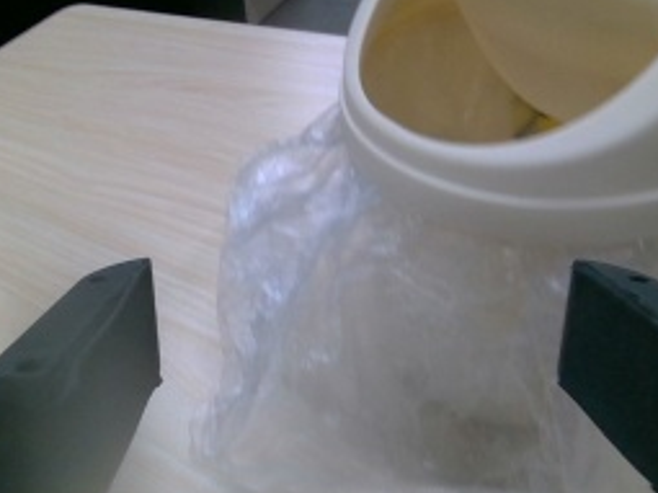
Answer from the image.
**Question:** Compared with the bag @ (383, 372), is pixel (21, 24) farther from the camera? Return a boolean.
**Answer:** True

**Question:** From where the camera stands, is pixel (341, 274) or pixel (150, 205) closer?
**Answer:** pixel (341, 274)

**Question:** How much deeper does pixel (434, 243) sit in the image than pixel (14, 365)? In centimetres, please.
**Answer:** 11

**Question:** does pixel (163, 380) sit further than 10 cm away from the lens
Return a boolean.
**Answer:** True

